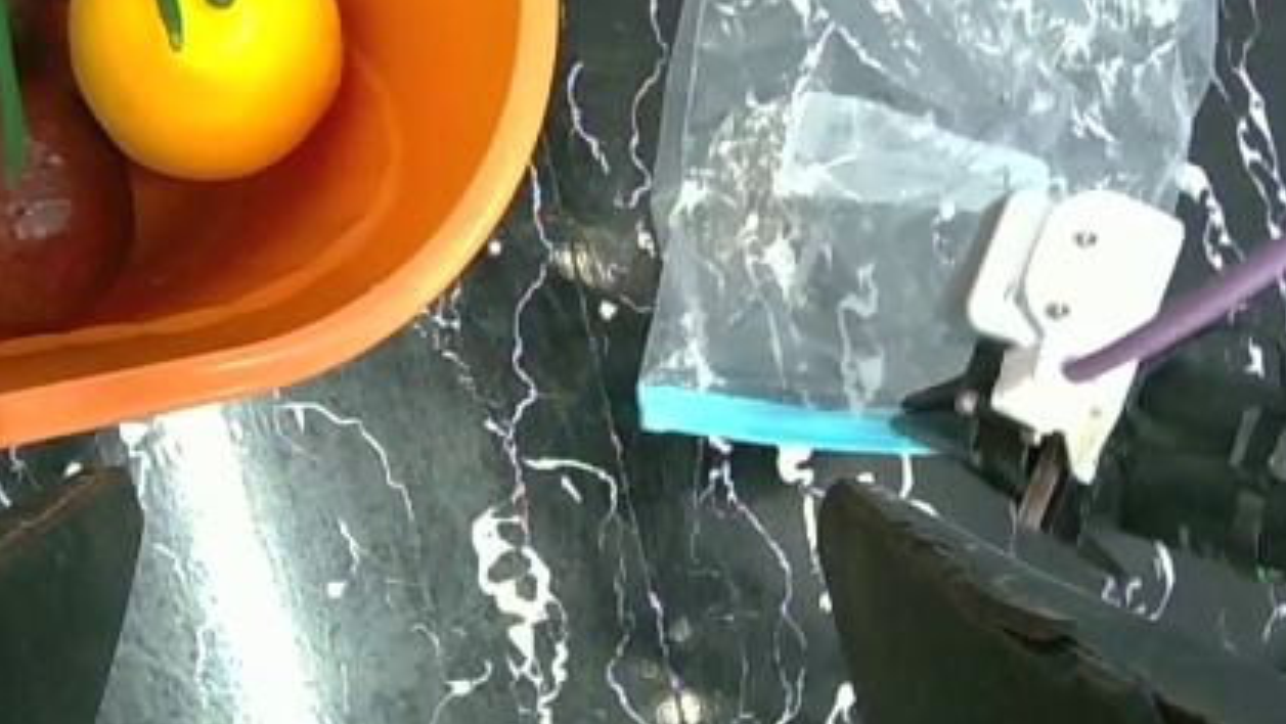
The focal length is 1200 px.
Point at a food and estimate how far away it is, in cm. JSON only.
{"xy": [213, 108], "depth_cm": 26.2}
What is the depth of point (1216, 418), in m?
0.332
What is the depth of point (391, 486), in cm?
39.6
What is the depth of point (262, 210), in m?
0.317
